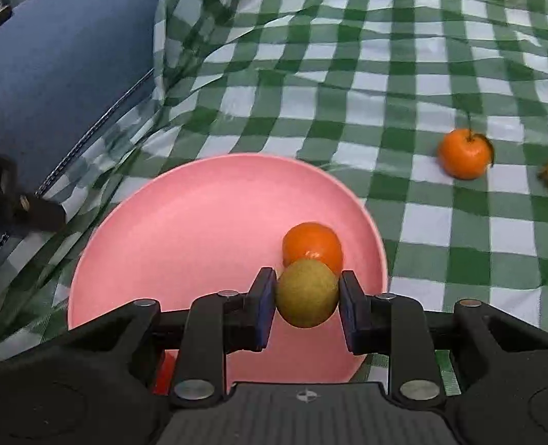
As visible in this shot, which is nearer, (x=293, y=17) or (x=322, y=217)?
(x=322, y=217)

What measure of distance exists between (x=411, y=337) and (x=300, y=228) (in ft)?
0.45

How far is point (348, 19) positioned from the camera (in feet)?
1.36

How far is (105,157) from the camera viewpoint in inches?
12.89

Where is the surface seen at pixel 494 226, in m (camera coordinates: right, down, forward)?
(0.146, 0.005, 0.225)

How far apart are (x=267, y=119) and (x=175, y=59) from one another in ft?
0.46

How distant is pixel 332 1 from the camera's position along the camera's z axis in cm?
43.8

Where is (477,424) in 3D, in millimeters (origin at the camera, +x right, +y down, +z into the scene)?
(29, 31, 46)

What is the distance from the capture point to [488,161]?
24.6 centimetres

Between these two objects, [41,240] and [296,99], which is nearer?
[41,240]

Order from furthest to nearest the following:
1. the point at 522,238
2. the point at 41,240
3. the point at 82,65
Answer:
the point at 82,65
the point at 41,240
the point at 522,238

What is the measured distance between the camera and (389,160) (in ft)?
0.93

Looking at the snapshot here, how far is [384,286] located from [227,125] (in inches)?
8.52

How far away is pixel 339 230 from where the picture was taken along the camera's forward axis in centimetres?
23.4

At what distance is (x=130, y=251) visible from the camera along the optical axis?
0.26 metres

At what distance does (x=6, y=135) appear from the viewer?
25.0 centimetres

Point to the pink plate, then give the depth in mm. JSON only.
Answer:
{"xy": [190, 235], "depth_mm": 261}

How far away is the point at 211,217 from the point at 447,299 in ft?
0.54
